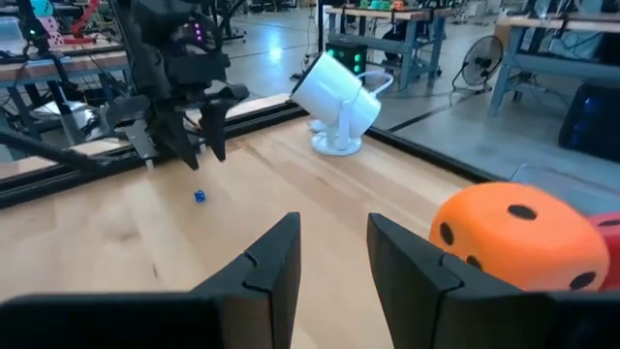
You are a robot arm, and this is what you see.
Left/right offset of the tiny blue die at (200, 197) with respect to the end effector, in m? Number only. Count right as positive.
Answer:
-0.185
What forward advance puts the fingertips level with the tiny blue die at (200, 197), in m? Number only.
Answer:
0.360
